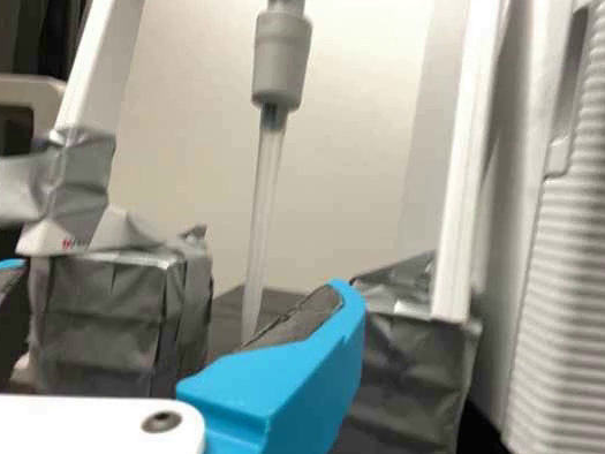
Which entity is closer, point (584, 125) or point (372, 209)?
point (584, 125)

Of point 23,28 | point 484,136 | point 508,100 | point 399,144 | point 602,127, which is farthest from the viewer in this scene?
point 23,28

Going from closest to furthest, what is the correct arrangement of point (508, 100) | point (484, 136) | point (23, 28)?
point (484, 136) < point (508, 100) < point (23, 28)

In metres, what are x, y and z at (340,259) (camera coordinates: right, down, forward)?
(0.066, 0.057, 0.866)

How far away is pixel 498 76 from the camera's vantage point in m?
0.372

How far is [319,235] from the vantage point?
0.874 metres

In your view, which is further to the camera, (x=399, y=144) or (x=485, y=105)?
(x=399, y=144)

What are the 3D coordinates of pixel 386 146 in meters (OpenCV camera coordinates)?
(0.141, -0.134, 0.838)

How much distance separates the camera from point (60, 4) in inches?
36.34

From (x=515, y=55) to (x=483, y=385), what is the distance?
0.226 m

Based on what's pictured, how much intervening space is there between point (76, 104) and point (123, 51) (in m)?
0.069

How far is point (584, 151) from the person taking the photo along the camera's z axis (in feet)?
0.851

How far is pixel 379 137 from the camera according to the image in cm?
84.1

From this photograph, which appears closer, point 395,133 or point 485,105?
point 485,105

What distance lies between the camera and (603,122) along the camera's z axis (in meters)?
0.255

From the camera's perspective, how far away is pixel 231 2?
876 mm

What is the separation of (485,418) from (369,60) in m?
0.642

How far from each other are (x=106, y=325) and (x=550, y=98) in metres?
0.320

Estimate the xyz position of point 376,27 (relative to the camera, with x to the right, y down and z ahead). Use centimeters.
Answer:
(12.1, -32.6, 83.0)

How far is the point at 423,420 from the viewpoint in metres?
0.293

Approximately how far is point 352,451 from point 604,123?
23.2 cm

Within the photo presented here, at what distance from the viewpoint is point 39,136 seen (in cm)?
36.0
